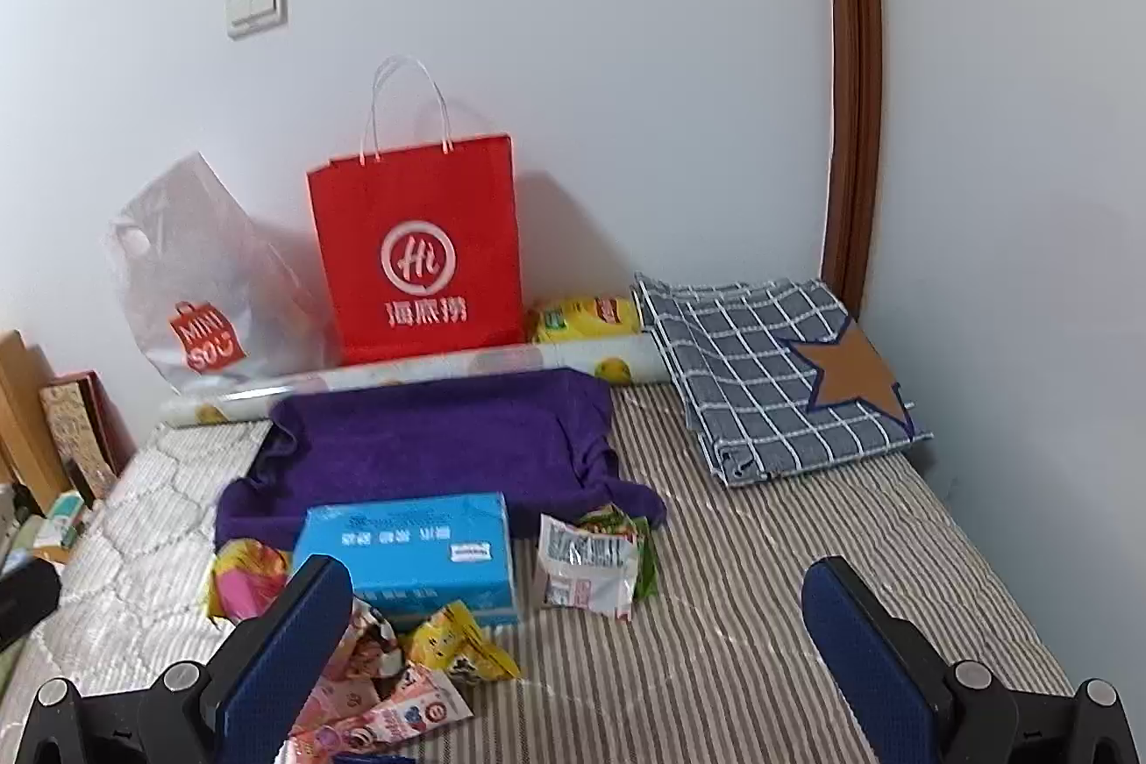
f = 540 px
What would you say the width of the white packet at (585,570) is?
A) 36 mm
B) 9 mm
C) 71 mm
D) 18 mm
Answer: C
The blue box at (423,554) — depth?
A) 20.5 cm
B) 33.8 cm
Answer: B
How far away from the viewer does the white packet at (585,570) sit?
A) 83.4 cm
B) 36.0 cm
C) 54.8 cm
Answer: B
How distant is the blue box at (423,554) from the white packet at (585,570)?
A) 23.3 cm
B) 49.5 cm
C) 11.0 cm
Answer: C
